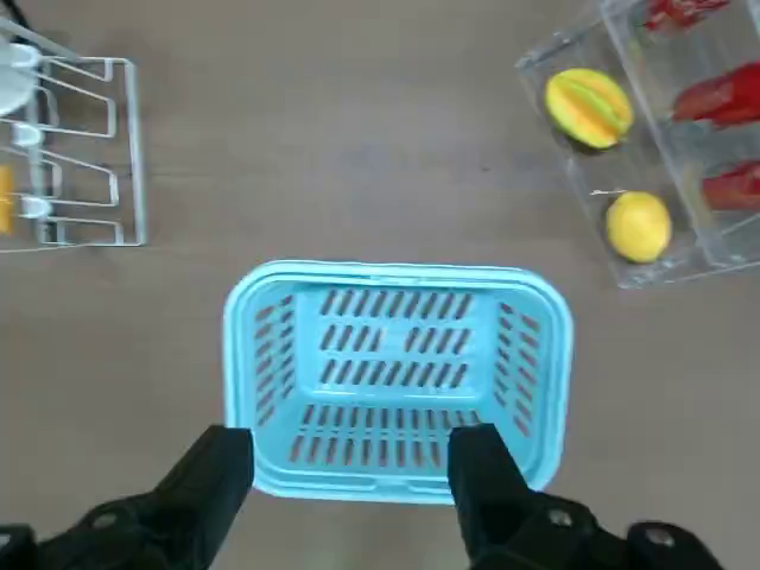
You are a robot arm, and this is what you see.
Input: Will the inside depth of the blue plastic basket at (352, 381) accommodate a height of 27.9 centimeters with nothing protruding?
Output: no
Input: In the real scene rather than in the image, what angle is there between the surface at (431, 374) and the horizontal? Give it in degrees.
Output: 0
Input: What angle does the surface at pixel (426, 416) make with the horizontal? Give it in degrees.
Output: 83
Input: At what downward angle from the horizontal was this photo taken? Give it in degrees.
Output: 81
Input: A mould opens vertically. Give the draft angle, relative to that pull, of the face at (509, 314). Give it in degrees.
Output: 5
